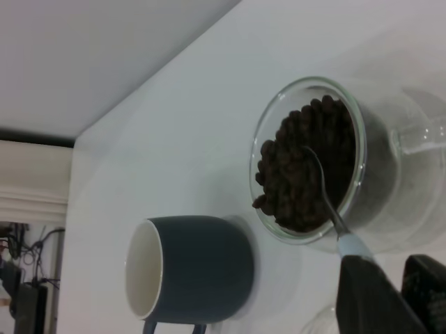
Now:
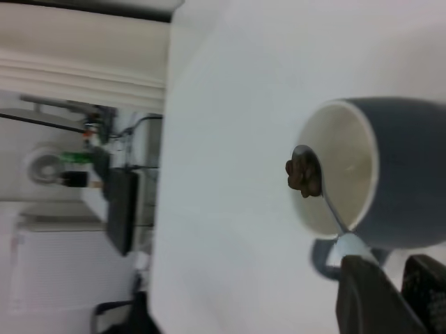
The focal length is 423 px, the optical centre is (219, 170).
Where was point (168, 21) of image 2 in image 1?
[72, 146]
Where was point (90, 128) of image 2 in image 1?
[2, 243]
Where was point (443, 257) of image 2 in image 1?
[237, 328]
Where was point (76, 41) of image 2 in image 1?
out of view
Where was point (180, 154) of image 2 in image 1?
[77, 264]
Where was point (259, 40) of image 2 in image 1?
[134, 167]
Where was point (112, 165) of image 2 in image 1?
[22, 280]
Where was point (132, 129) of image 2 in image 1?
[42, 242]
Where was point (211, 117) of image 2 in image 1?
[102, 229]
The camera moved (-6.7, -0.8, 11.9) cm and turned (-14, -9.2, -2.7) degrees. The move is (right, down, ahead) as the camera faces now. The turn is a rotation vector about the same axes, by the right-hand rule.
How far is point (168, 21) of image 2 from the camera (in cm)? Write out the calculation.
Same point in image 1: (72, 146)
Lens distortion: small
With the camera's turn undone = (72, 146) rotated by (14, 9.2, 2.7) degrees = (144, 36)
Disparity in x = 144 − 168 = -24 px
Pixels from centre = 144 − 219 = -75 px
Depth = (focal length × move right − pixels from centre × move ahead) ÷ disparity = (423 × (-6.7) − (-75) × 11.9) ÷ (-24) = (-2834.1 − (-892.5)) ÷ (-24) = -1941.6 ÷ (-24) = 80.9 cm
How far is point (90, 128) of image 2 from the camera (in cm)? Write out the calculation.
Same point in image 1: (2, 243)
Lens distortion: small
With the camera's turn undone = (2, 243) rotated by (14, 9.2, 2.7) degrees = (83, 129)
Disparity in x = 83 − 90 = -7 px, too small to triangulate
Estimated depth ≈ 197.8 cm
